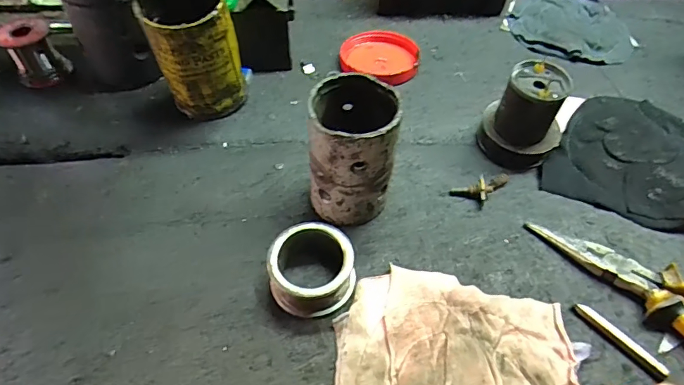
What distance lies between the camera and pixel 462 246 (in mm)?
376

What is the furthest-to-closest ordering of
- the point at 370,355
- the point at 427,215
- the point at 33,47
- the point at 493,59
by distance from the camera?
the point at 493,59 > the point at 33,47 > the point at 427,215 > the point at 370,355

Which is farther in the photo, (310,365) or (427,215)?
(427,215)

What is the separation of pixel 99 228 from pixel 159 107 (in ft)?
0.498

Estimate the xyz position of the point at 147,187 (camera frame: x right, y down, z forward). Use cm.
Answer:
(-17.6, -0.5, 41.2)

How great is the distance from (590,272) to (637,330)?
4.9 cm

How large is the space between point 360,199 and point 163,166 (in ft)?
0.656

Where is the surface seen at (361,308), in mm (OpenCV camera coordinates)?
(14, 84, 330)

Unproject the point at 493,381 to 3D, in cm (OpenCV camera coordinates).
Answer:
(9.6, 11.9, 28.7)

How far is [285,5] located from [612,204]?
366 millimetres

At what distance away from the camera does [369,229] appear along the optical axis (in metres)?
0.384

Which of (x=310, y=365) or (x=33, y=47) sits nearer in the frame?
(x=310, y=365)

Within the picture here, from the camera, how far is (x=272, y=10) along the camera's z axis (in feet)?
1.533

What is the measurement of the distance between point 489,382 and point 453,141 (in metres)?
0.243

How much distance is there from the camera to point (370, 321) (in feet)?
1.064

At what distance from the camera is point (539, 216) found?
0.393 metres

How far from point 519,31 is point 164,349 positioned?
0.543 metres

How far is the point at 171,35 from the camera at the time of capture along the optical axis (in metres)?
0.378

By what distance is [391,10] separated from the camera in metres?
0.602

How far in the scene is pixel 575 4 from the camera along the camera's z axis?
0.625m

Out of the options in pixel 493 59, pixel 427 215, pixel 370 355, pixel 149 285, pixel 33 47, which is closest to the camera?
pixel 370 355

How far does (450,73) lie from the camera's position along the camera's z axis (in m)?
0.528

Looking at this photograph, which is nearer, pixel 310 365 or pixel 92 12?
pixel 310 365
